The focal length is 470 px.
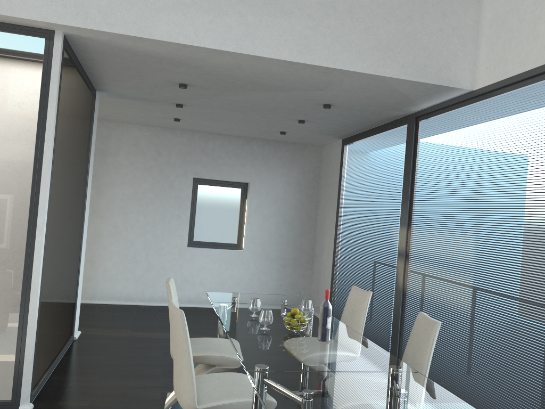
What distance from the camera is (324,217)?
24.2 feet

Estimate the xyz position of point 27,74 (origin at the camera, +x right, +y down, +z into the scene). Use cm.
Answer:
(-174, -92, 334)

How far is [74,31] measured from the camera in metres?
3.37

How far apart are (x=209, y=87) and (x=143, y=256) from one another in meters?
3.47

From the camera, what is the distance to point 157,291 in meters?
7.18

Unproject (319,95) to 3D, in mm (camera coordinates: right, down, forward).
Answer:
(456, -1053, 4565)

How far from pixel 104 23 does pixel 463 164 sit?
3.08 m

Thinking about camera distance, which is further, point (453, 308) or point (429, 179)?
point (429, 179)

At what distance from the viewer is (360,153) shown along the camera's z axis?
625cm

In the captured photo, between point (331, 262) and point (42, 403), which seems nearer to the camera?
point (42, 403)

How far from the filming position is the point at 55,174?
3588mm

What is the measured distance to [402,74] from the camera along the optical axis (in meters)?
3.84

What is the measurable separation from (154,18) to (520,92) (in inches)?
108

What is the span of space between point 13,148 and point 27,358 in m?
1.48

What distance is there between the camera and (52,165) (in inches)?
135

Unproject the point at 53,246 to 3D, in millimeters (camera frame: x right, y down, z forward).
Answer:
(-1731, 330, 3730)

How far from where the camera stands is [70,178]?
164 inches

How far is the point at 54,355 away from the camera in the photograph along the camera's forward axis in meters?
4.13

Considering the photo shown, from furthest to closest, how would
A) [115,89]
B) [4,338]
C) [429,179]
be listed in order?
[115,89]
[429,179]
[4,338]

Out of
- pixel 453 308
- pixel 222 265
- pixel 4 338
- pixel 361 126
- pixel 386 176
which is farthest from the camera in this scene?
pixel 222 265

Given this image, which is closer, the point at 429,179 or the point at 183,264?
the point at 429,179

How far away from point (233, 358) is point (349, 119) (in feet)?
10.6

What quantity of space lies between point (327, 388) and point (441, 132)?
3060mm
